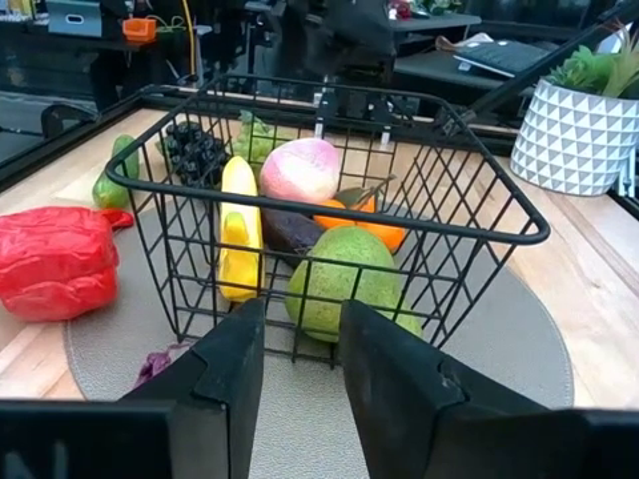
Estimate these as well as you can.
Prompt: Would the red pepper near x=45, y=258 lead if the red pepper near x=45, y=258 and the cucumber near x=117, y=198 got reeled in toward the camera together? Return JSON.
Response: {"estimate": "yes"}

Prompt: In a depth map coloured red for near and blue for far, would the cucumber be bluer than the red pepper near x=45, y=258? Return JSON.
Response: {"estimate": "yes"}

Prompt: If a grasp were aimed at the exact centre of this view, on which side of the gripper would the cucumber be, left or right? Return JSON.
Response: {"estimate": "left"}

Prompt: If you packed items into a bag while scanning the picture left to right, would the curved yellow toy banana go in after the red pepper near x=45, y=258? Return JSON.
Response: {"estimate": "yes"}

Prompt: To crop the curved yellow toy banana out of this picture while leaving the red pepper near x=45, y=258 in, which edge, right or left, should the crop come from? Return JSON.
Response: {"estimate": "right"}

Prompt: If the image were mirrored left to right before planning, on which side, right or left, would the cucumber appear? Return JSON.
Response: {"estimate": "right"}

